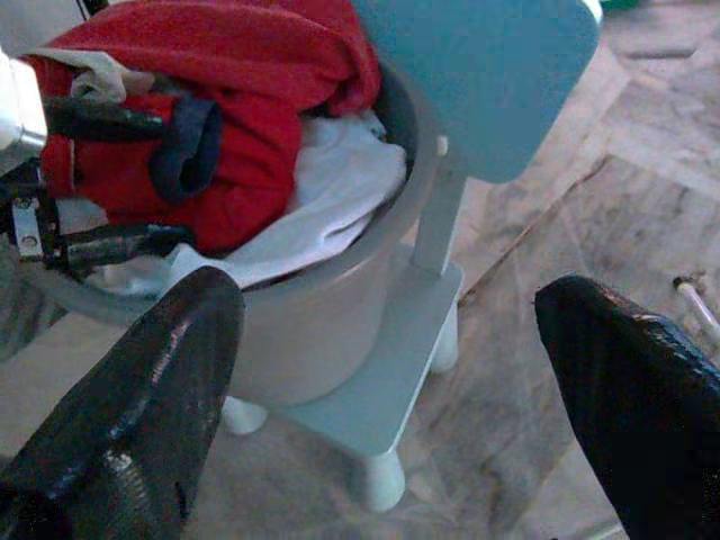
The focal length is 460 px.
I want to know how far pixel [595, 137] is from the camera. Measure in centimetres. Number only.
113.5
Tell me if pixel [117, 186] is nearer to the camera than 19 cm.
no
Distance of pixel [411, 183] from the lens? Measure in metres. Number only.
0.297
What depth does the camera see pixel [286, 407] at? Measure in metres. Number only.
0.524
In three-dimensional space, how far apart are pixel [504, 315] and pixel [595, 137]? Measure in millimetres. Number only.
577
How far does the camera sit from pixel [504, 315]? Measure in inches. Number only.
35.0
